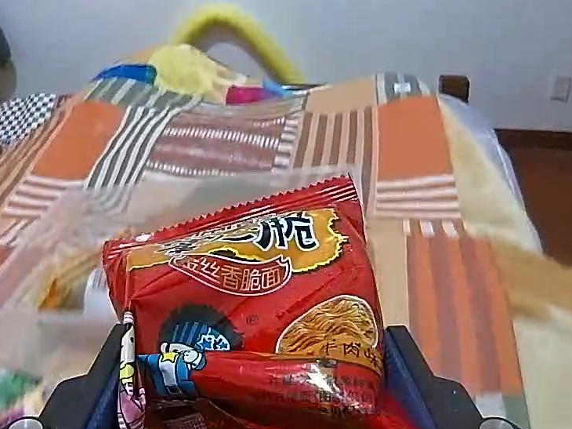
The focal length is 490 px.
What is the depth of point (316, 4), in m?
1.501
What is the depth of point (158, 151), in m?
0.692
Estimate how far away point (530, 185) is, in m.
1.465
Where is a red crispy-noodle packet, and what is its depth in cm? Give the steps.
Pixel: (255, 337)
Opposite edges: (122, 362), (382, 333)
Span in the image = sqrt((382 - 122)^2 + (362 - 333)^2) = 262 px
True span: about 5.6 cm
Depth = focal length * true span / span in the image = 490 * 5.6 / 262 = 10.5 cm
